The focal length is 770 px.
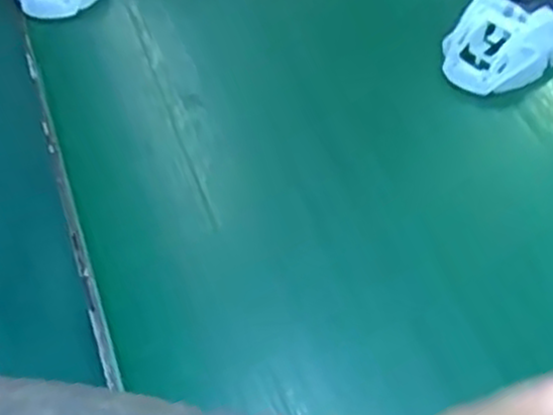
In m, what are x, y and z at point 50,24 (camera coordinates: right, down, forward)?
(-0.153, -0.124, 0.571)

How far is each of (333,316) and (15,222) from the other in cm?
31.9

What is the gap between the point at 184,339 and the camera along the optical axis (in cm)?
59.4

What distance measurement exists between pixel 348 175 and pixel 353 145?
2.6 centimetres

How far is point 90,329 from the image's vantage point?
0.410 m

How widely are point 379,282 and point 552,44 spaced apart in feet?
0.850

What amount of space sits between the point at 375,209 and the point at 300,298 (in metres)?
0.103

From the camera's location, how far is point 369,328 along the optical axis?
672mm

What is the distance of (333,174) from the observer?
694mm

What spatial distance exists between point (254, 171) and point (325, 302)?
0.129 meters

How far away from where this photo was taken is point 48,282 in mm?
419

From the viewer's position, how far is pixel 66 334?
40.4cm

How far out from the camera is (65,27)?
56.8cm

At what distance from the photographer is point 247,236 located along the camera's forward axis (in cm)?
67.7

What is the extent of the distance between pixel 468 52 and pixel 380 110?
0.174 m

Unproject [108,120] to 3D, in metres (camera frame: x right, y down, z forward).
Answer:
(-0.105, -0.054, 0.517)

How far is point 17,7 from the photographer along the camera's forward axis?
58.2 cm

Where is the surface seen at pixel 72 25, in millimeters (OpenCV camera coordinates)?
(-137, -123, 566)
